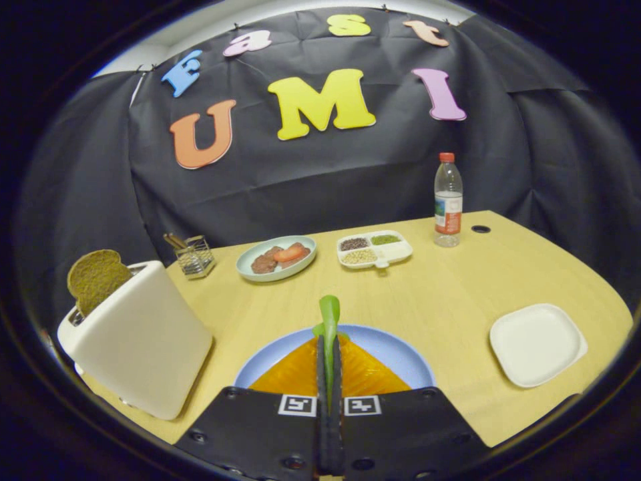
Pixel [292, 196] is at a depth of 0.773 m.
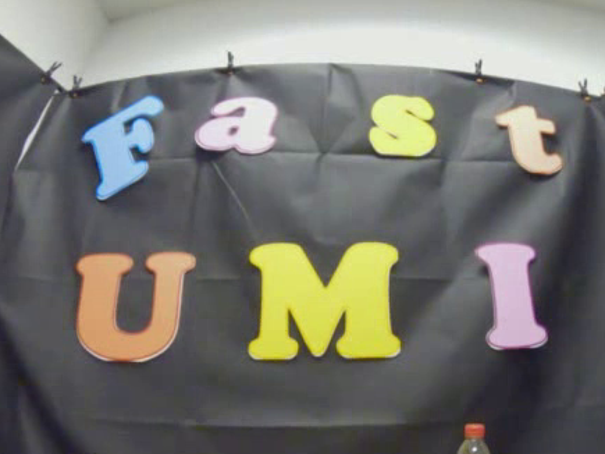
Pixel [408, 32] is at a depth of 1.412 m.
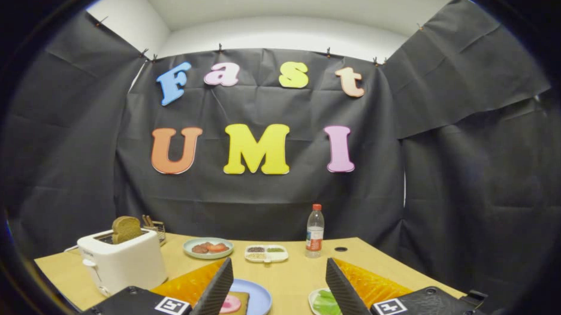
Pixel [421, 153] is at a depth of 0.873 m.
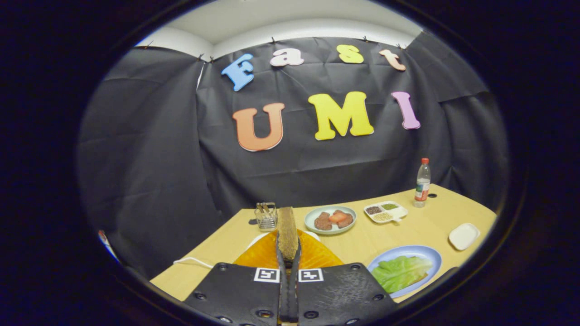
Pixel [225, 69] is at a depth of 0.747 m.
